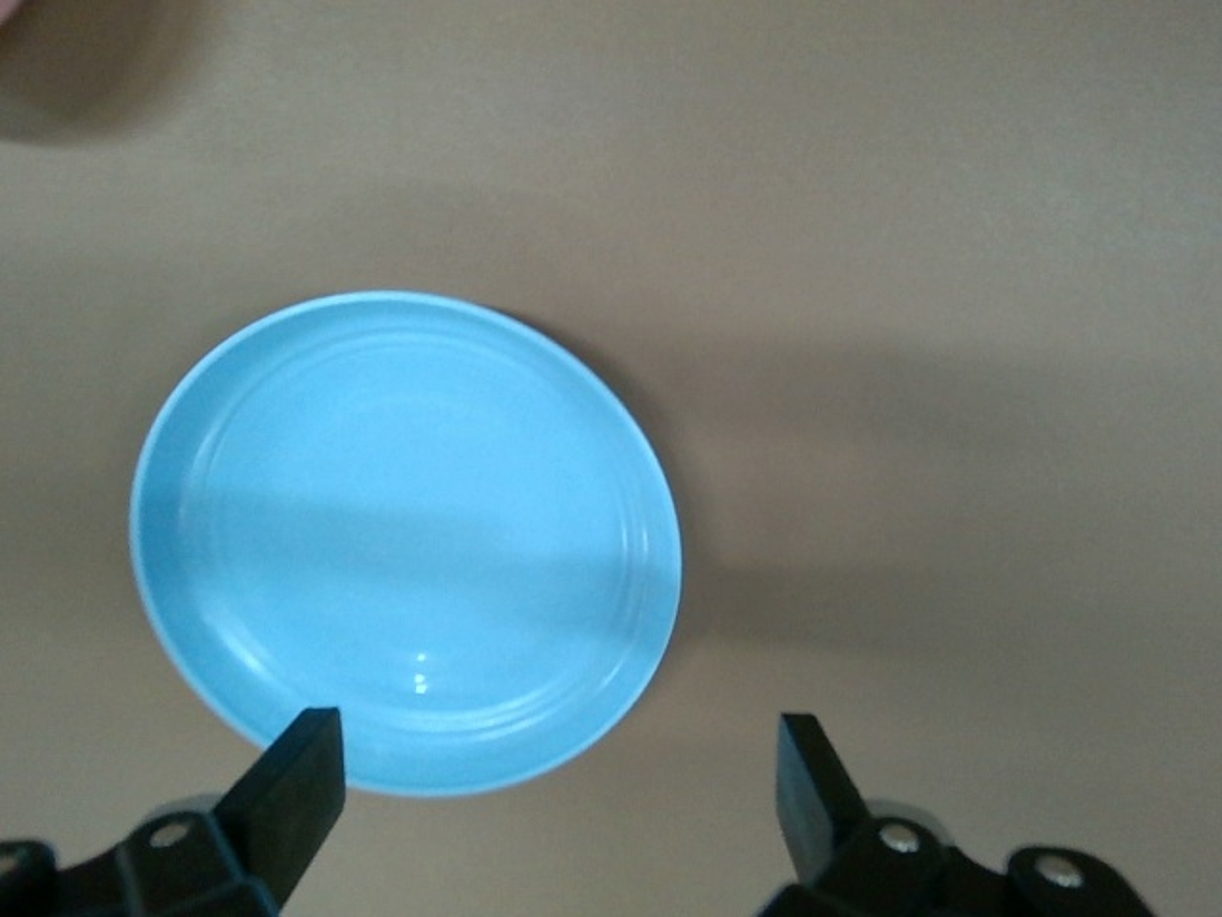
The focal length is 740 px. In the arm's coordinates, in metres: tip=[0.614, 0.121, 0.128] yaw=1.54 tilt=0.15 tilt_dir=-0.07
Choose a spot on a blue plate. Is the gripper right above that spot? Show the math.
Blue plate: at (405, 514)
Where the gripper would land: (585, 536)
Gap right in the picture ≈ -0.068 m
Gap up in the picture ≈ 0.009 m
Picture right, in the arm's axes = (cos(yaw), sin(yaw)) = (cos(1.54), sin(1.54)) = (0.031, 1.000)
Picture up, in the arm's axes = (-sin(yaw), cos(yaw)) = (-1.000, 0.031)
Move = gap right · picture right + gap up · picture up = -0.068 · (0.031, 1.000) + 0.009 · (-1.000, 0.031) = (-0.011, -0.068) m
Target = tip + move = (0.614, 0.121) + (-0.011, -0.068) = (0.603, 0.053) m
Length of the move = √((-0.011)² + (-0.068)²) = 0.069 m
Lined up (within 0.02 m)? 0.069 ≥ 0.02, so no
